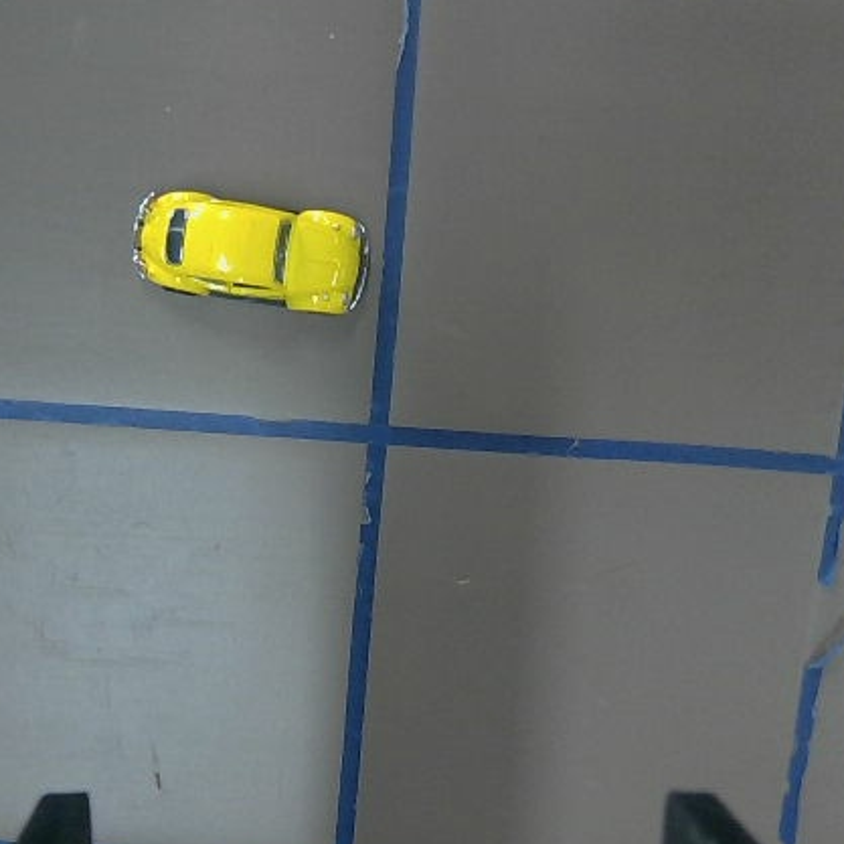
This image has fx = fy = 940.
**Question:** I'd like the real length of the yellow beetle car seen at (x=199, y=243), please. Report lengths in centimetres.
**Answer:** 11.6

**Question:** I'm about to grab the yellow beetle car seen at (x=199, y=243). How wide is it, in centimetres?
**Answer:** 4.4

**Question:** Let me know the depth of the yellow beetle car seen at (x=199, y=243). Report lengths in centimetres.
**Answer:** 44.8

